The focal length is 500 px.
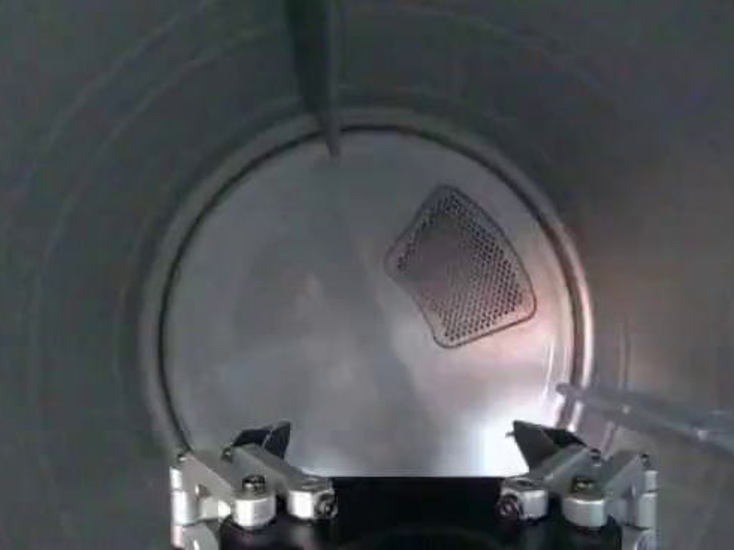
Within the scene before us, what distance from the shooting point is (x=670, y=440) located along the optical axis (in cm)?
51.9

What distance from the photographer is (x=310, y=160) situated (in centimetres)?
70.2

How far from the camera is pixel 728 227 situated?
0.456m

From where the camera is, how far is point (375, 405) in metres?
0.743

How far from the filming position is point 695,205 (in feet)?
1.588

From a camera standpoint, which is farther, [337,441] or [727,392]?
[337,441]

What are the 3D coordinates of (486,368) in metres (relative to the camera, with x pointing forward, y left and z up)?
(0.743, -0.181, -0.142)

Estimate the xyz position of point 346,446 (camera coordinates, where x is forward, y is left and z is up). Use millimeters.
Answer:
(740, 31, -258)

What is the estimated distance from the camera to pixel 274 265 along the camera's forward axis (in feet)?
2.361

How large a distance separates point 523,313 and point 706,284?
0.272 m

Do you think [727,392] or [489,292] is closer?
[727,392]

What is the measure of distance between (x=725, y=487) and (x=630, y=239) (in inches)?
10.99

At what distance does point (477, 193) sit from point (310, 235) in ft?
0.818

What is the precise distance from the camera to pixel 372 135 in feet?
2.280

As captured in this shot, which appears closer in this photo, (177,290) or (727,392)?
(727,392)

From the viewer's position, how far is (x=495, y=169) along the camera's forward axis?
0.690 meters

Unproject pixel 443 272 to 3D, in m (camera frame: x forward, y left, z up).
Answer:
(0.738, -0.114, 0.003)

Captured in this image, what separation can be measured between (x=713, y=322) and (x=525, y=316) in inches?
10.73

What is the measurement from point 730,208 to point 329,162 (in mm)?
476

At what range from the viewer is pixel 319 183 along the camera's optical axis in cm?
71.0

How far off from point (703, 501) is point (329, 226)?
541 millimetres
